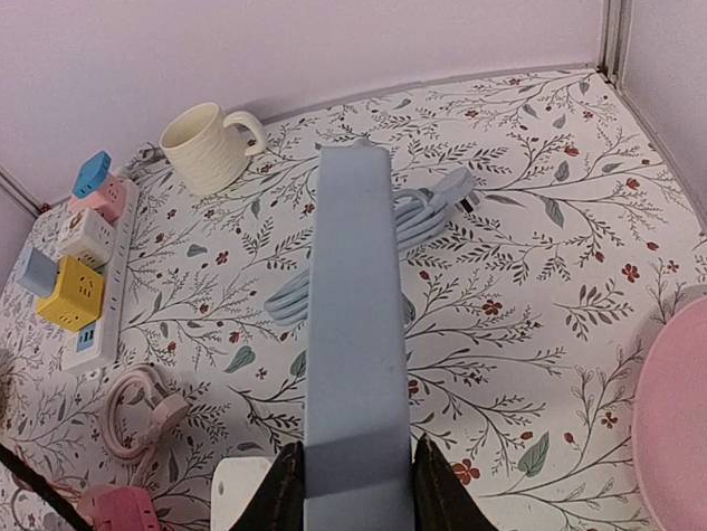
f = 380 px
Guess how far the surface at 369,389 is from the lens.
9.1 cm
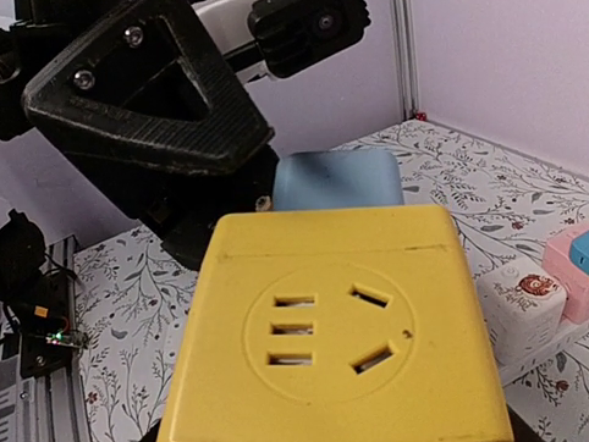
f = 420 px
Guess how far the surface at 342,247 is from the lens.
8.7 cm
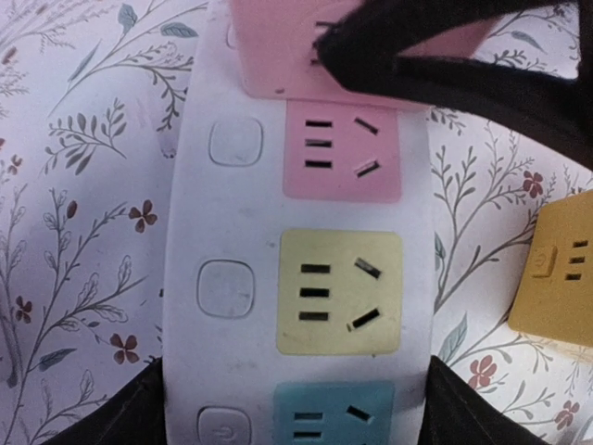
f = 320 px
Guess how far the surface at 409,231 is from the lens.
8.4 cm
